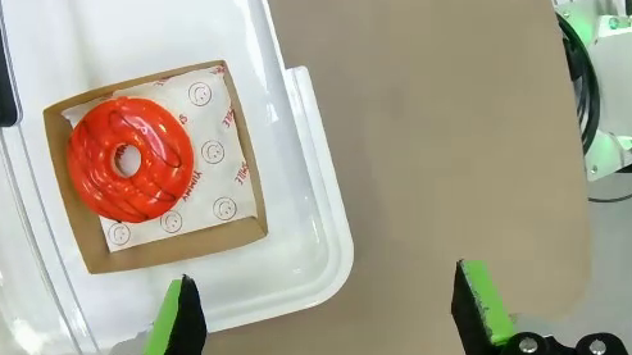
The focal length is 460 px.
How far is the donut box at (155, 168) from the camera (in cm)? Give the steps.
Real size ≈ 13.8 cm
Edges: (133, 80), (178, 260)
Size in the image = sqrt((178 - 133)^2 + (260 - 80)^2) = 186 px
Distance = focal length * real size / size in the image = 460 * 13.8 / 186 = 34.1 cm
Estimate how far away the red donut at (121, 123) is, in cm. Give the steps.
Real size ≈ 9.0 cm
Edges: (83, 119), (176, 202)
Size in the image = sqrt((176 - 83)^2 + (202 - 119)^2) = 125 px
Distance = focal length * real size / size in the image = 460 * 9.0 / 125 = 33.1 cm
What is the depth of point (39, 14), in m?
0.33
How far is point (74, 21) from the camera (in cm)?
33.4
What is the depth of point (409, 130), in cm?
37.0
